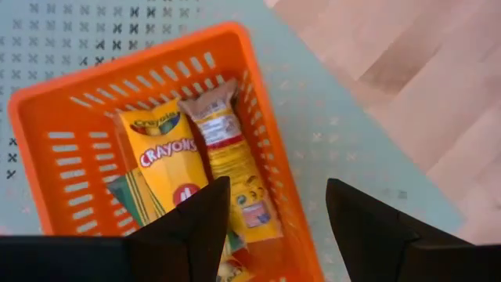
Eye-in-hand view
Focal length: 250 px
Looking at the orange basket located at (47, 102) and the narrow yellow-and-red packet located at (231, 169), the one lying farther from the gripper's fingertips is the orange basket.
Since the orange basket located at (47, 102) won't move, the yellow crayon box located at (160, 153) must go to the left in the image to meet it.
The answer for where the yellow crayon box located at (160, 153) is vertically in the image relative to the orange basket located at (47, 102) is down.
